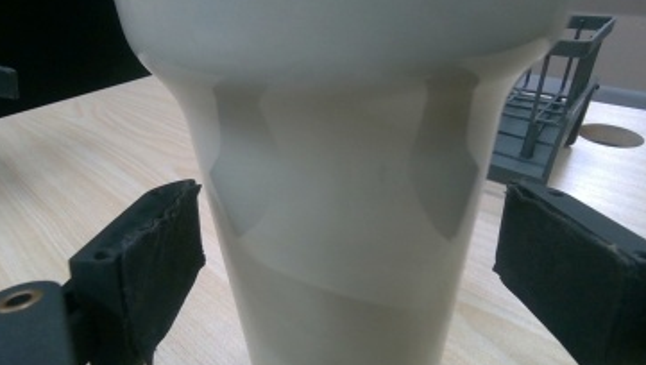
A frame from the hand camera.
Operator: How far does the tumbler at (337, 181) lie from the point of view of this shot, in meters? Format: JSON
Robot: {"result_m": 0.076}
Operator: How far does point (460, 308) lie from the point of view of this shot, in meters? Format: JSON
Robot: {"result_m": 0.202}
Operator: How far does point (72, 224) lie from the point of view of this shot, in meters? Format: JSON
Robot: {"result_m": 0.269}
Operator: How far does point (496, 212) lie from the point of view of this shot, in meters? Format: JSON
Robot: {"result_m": 0.267}
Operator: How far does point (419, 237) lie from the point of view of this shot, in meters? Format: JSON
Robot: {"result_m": 0.087}
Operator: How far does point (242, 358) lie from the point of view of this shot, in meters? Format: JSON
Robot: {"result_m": 0.182}
